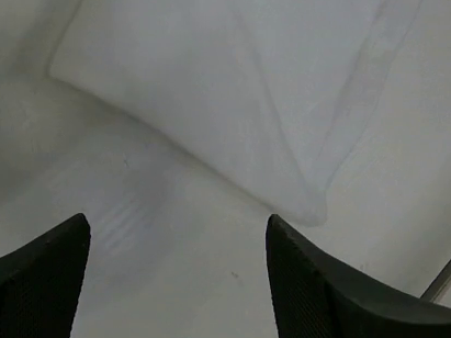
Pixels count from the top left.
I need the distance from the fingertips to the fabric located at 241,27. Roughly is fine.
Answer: Close to 130 millimetres.
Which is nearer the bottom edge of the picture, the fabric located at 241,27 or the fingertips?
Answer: The fingertips are closer to the bottom edge than the fabric located at 241,27.
